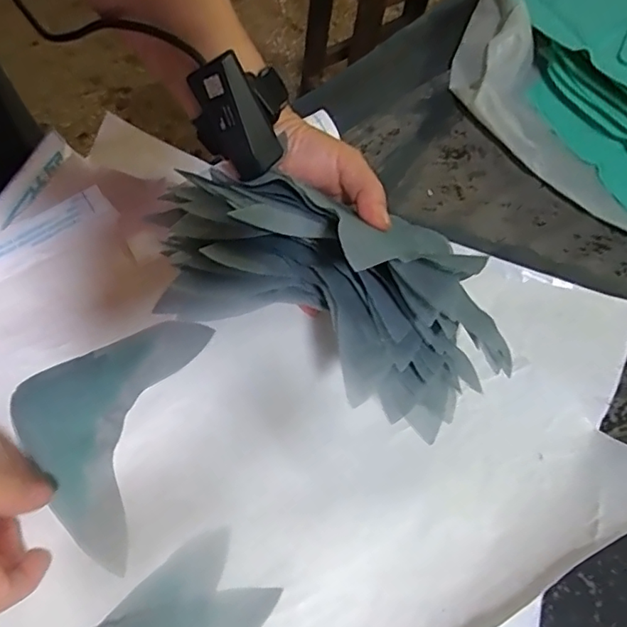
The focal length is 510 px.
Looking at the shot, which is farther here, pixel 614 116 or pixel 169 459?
pixel 614 116

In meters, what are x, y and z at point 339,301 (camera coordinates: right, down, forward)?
(0.014, -0.006, 0.293)

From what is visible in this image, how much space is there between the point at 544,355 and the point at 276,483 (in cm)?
21.1

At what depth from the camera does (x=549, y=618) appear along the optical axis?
332mm

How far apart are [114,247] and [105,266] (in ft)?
0.06

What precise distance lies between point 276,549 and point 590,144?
437 mm

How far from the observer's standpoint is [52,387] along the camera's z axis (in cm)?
35.1

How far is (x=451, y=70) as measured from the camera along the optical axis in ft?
1.66

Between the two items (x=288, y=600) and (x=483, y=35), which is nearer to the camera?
(x=288, y=600)

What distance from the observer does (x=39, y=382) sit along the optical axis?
13.84 inches

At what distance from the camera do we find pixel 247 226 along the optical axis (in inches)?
11.90

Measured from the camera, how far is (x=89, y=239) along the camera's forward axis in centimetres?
38.9

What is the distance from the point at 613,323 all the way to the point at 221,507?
12.15 inches

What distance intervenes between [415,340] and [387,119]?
268 mm

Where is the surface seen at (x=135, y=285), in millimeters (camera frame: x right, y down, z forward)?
(-137, -21, 388)

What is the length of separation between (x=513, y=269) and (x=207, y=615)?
1.094 ft

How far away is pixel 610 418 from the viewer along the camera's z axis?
39.6 cm

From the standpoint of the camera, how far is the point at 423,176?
0.47 metres

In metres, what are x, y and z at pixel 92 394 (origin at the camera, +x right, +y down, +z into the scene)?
(-0.158, 0.058, 0.351)

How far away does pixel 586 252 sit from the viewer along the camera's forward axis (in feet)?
1.48

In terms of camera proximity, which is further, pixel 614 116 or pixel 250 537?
pixel 614 116

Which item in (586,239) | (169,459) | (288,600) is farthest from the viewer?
(586,239)

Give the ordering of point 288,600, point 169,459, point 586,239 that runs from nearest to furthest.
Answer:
point 288,600 < point 169,459 < point 586,239
